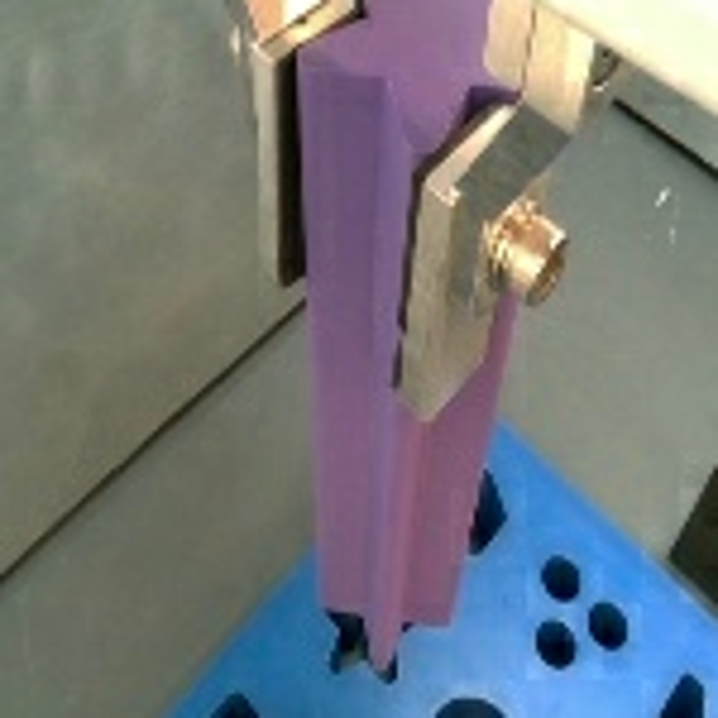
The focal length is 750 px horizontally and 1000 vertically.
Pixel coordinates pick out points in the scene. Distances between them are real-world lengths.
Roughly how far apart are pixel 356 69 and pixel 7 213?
0.331 m

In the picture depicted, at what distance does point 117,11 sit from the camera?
443 millimetres

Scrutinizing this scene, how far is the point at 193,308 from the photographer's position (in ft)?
1.522

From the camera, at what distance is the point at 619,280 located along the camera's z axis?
0.523 metres

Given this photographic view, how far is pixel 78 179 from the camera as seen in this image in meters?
0.427

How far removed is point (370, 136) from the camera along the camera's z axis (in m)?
0.141

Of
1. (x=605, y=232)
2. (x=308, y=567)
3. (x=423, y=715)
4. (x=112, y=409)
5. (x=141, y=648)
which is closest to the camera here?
(x=423, y=715)

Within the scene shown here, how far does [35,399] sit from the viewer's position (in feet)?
1.333

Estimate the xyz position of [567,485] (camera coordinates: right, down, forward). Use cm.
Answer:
(10.5, 4.9, 38.2)

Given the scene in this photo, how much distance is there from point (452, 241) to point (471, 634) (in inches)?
9.80

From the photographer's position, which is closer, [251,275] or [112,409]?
[112,409]

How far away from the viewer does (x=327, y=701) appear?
1.064ft

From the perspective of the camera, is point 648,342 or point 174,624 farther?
point 648,342

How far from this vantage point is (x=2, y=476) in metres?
0.398

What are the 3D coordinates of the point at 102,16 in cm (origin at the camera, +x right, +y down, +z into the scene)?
(-14.8, -14.8, 43.9)

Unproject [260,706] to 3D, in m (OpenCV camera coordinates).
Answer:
(-0.044, 0.116, 0.322)

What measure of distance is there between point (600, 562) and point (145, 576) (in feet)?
0.791

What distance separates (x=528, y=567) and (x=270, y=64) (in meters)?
0.265

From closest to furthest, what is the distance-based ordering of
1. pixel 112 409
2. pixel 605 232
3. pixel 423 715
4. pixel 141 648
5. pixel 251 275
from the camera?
1. pixel 423 715
2. pixel 141 648
3. pixel 112 409
4. pixel 251 275
5. pixel 605 232

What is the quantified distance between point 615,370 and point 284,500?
0.715ft

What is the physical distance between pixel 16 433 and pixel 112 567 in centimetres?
7.6

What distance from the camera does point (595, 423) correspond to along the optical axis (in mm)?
462

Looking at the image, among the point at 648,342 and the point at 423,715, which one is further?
the point at 648,342
